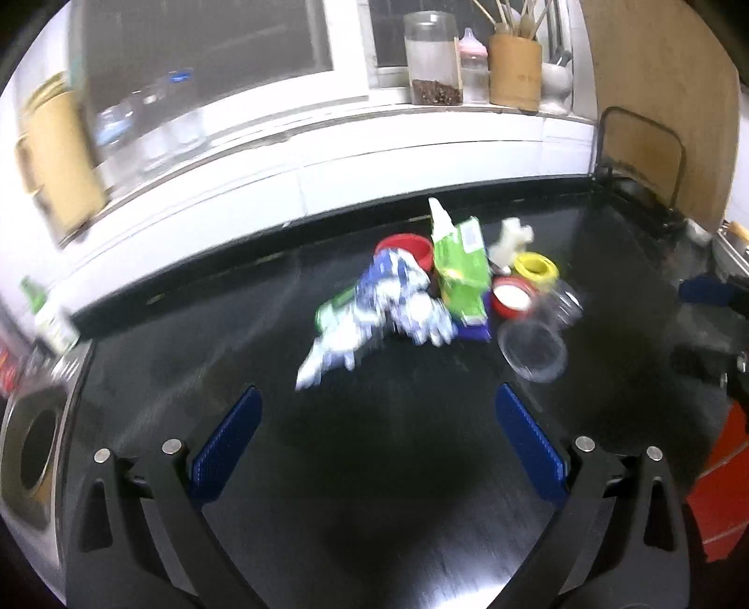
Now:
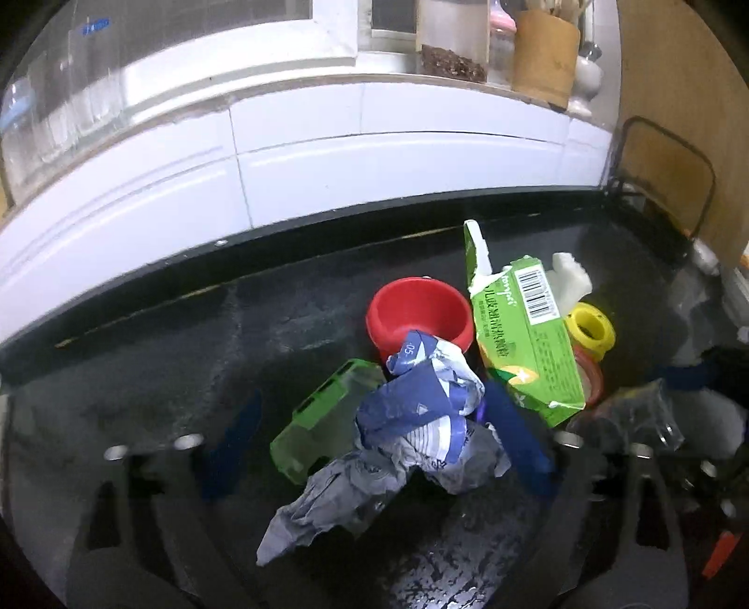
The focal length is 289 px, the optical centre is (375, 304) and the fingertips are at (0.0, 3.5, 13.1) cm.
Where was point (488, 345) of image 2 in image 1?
[439, 263]
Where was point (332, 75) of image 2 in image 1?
[351, 116]
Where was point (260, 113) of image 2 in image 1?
[309, 142]
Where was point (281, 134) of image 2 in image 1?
[324, 155]
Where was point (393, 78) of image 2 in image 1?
[392, 112]
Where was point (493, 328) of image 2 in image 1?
[443, 255]
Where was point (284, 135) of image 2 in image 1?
[326, 155]
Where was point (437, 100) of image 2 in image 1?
[425, 122]
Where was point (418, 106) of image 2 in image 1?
[411, 129]
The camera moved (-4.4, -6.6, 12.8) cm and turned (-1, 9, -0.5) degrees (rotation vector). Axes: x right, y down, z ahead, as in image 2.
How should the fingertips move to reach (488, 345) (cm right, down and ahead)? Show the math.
Match in image 1: (439, 263)
Lens distortion: small
Corrected for the turn = (439, 263) rotated by (1, -9, 0.5) degrees = (393, 259)
Disparity in x = 393 - 488 = -95 px
Pixels from centre = 393 - 375 = 18 px
Depth = (focal length * move right - pixels from centre * move ahead) / disparity = (289 * (-4.4) - 18 * 12.8) / (-95) = (-1271.6 - 230.4) / (-95) = -1502 / (-95) = 15.8 cm
Right of the camera ≈ 6.6 cm
Down from the camera ≈ 2.4 cm
Offset = (right, down, depth) - fingertips = (6.6, 2.4, 15.8) - (0.0, 3.5, 13.1) = (6.6, -1.1, 2.7) cm
Would the fingertips close on that exact spot? no
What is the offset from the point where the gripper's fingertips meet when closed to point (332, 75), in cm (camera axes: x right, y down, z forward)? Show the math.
Match in image 1: (351, 116)
Lens distortion: too large to triangulate
Estimated depth ≈ 18.4 cm
Right of the camera ≈ -3.6 cm
Down from the camera ≈ -19.2 cm
Offset = (right, down, depth) - fingertips = (-3.6, -19.2, 18.4) - (0.0, 3.5, 13.1) = (-3.6, -22.7, 5.3) cm
Would the fingertips close on that exact spot? no
